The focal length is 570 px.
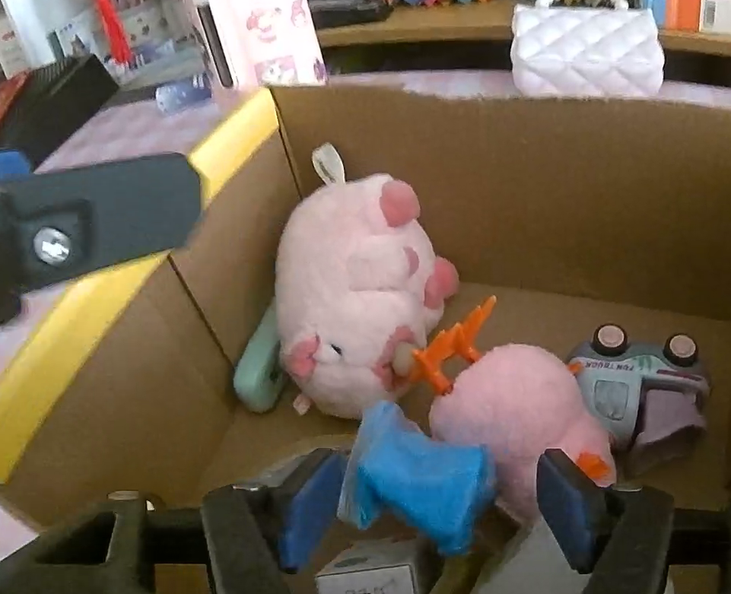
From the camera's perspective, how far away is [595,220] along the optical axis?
23.5cm

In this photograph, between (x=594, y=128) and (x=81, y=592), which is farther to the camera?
(x=594, y=128)

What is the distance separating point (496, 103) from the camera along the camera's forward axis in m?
0.21

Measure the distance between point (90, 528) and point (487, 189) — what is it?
213 mm

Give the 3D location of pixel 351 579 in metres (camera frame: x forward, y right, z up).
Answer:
(0.151, -0.006, -0.082)

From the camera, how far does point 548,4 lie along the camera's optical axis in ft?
1.48

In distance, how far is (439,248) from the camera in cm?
28.8

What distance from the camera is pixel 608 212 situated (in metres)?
0.23

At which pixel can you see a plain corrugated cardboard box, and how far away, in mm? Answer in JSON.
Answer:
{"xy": [532, 202], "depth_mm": 242}

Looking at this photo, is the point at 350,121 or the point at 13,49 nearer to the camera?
the point at 350,121

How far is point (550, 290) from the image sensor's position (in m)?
0.28

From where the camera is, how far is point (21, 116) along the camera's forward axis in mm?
599

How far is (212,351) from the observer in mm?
250

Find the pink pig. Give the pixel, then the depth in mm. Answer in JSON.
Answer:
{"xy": [357, 308], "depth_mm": 225}

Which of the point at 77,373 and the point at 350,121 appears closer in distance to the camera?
the point at 77,373

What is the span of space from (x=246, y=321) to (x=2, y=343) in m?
0.24

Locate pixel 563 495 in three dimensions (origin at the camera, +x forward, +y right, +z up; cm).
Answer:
(9.6, 3.6, -3.7)

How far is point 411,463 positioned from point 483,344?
0.15 metres

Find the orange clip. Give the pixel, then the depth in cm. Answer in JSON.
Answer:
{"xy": [450, 348], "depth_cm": 20.3}

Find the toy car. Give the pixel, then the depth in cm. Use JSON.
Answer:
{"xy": [629, 376], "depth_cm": 19.0}

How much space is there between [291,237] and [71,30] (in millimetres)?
784
